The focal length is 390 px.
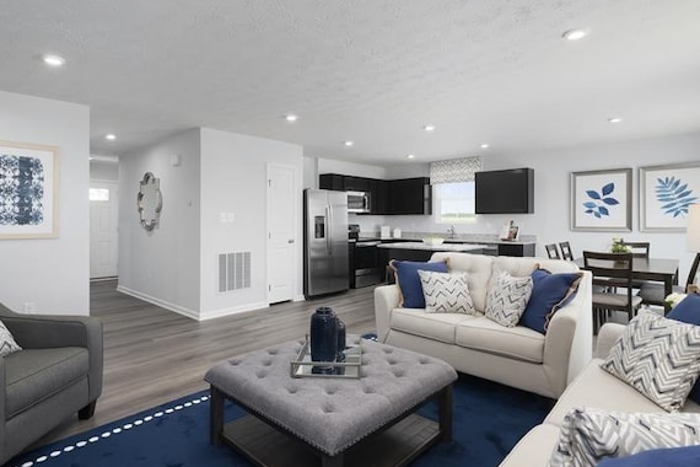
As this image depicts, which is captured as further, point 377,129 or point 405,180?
point 405,180

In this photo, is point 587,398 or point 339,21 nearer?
point 587,398

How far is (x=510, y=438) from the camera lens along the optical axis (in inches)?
90.4

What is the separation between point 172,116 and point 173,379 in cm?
282

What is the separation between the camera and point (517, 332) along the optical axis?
9.11ft

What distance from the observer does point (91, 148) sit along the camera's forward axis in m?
6.08

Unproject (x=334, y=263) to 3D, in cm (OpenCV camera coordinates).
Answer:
(-27, 51, 663)

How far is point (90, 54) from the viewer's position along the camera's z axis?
8.98 feet

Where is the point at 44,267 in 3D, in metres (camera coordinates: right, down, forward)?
(-2.93, 0.32, 3.67)

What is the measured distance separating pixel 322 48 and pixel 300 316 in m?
3.38

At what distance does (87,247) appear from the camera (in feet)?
12.9

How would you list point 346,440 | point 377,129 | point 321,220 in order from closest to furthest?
point 346,440
point 377,129
point 321,220

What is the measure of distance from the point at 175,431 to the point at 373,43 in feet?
8.98

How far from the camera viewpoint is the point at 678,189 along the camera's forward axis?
549 centimetres

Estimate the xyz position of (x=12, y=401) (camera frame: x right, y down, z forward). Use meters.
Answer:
(-1.59, 0.79, 1.80)

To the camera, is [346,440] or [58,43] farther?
[58,43]

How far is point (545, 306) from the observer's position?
9.18 feet

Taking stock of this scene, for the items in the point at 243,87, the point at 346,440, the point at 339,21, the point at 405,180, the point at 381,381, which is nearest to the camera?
the point at 346,440

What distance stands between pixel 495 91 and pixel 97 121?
14.2 feet

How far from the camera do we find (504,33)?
8.37 ft

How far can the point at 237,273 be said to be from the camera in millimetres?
5263

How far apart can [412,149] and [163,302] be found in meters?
4.49

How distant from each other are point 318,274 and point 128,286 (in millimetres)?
3263
